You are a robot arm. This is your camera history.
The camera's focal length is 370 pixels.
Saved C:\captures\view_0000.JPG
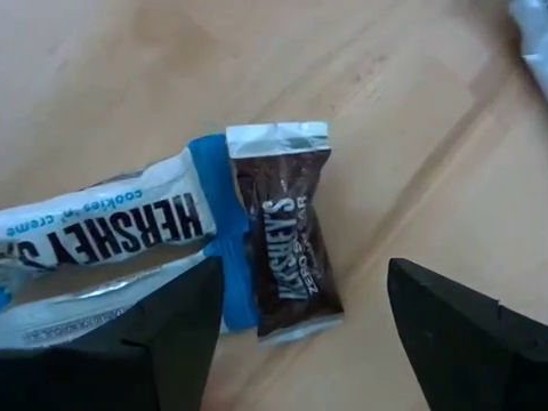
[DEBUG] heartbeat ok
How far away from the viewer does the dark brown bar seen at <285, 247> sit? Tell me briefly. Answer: It's roughly 0.114 m from the lens.
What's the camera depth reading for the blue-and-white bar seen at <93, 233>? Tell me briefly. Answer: Approximately 0.110 m.
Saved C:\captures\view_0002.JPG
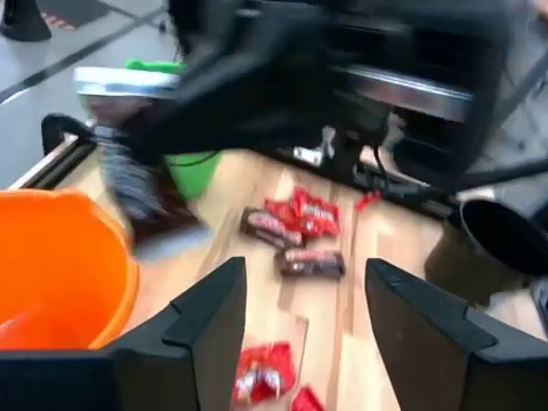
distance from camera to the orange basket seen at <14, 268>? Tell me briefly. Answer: Its depth is about 0.324 m.
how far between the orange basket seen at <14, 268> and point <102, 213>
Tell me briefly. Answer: ~0.104 m
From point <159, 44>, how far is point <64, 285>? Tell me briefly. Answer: The distance is about 2.594 m.
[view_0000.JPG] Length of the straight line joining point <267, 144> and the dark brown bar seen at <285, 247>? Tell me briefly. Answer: Best guess: 0.032 m.
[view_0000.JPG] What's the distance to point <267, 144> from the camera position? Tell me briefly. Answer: 0.110 m, roughly.
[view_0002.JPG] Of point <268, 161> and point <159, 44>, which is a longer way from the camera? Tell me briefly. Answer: Point <159, 44> is more distant.
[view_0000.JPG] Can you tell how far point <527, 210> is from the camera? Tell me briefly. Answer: The camera is 0.135 m from point <527, 210>.
